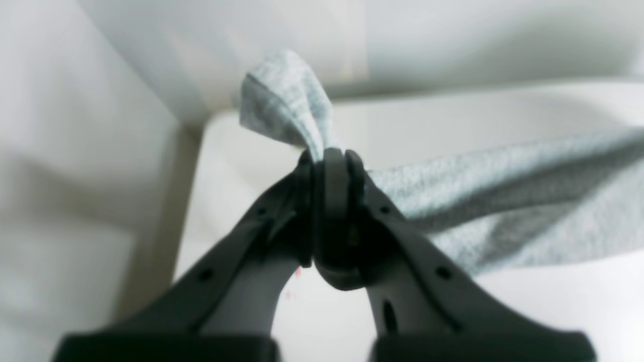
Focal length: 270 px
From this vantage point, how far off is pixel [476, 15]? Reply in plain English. The distance between the camera and pixel [476, 15] comes out to 46.3 centimeters.
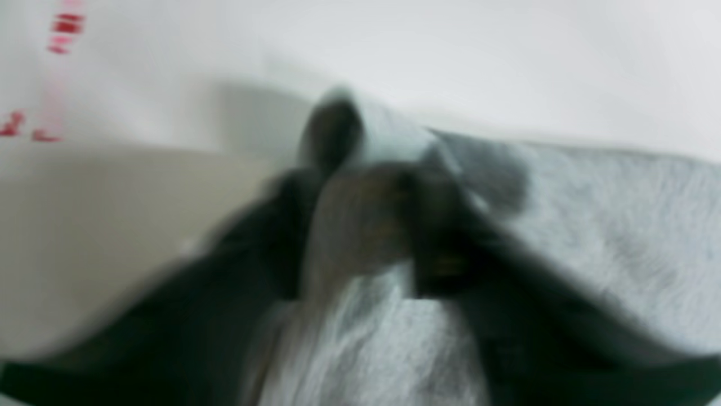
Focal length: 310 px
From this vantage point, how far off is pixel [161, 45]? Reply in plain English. The distance between the camera and pixel [161, 45] comes out to 10.3 centimeters.
